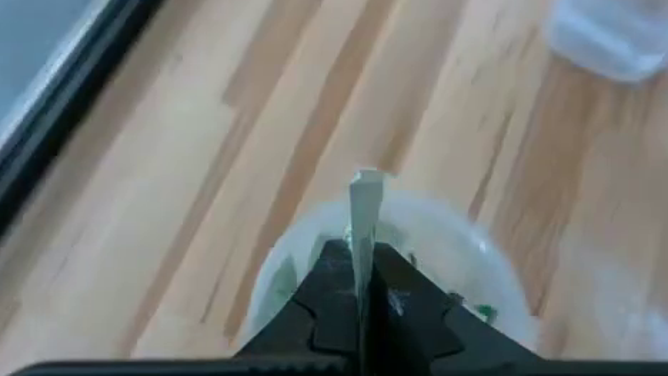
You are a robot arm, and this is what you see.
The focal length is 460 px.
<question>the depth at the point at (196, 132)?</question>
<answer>27.0cm.</answer>
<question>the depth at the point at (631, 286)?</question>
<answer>23.3cm.</answer>
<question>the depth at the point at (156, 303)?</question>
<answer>23.5cm.</answer>
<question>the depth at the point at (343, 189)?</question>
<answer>25.5cm.</answer>
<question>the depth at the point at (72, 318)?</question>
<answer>23.3cm.</answer>
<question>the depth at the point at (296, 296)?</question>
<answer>7.7cm.</answer>
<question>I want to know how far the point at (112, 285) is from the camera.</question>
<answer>23.9cm.</answer>
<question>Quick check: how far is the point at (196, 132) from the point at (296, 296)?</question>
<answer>21.4cm.</answer>
